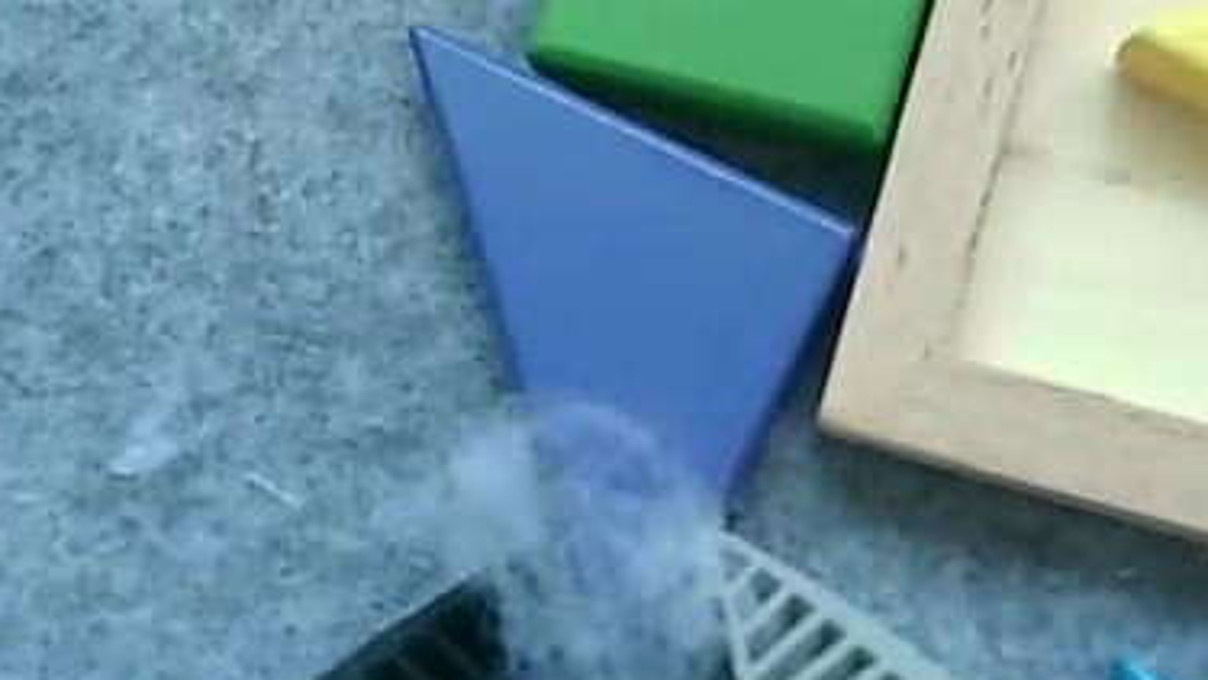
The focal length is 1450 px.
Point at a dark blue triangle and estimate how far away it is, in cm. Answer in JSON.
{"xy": [658, 281], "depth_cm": 13.0}
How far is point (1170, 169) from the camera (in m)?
0.132
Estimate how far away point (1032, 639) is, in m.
0.131
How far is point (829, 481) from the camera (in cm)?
13.5
